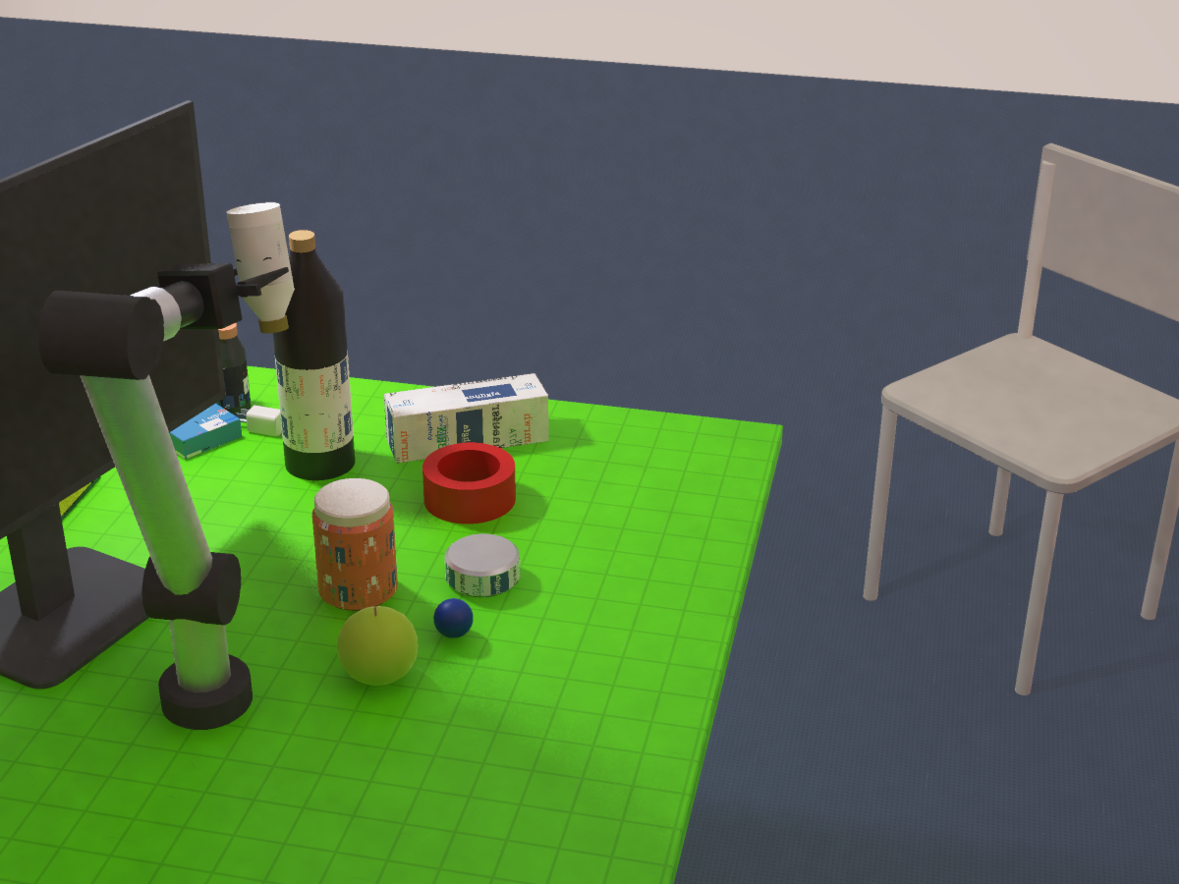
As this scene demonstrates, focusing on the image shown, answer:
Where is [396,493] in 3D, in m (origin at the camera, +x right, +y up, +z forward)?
(-0.237, -0.063, 2.129)

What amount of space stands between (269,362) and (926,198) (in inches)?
83.81

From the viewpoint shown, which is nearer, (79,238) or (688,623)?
(79,238)

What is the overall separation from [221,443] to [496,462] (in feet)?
1.240

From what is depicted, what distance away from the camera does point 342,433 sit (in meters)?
2.140

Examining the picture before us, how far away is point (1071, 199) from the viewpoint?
3213mm

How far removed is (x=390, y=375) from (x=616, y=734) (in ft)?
8.493

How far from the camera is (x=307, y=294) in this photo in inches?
80.23

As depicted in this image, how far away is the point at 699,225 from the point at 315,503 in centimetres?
332.2

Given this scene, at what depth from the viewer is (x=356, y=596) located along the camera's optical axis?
1.897m

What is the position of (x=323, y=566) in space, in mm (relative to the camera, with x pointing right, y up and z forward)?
(-290, -136, 1892)

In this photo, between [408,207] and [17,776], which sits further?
[408,207]

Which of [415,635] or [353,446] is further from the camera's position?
[353,446]

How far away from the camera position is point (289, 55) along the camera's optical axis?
6.446 metres

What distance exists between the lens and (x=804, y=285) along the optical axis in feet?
15.433

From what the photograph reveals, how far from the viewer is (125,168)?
1803mm

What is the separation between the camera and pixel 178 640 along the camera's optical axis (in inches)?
67.05
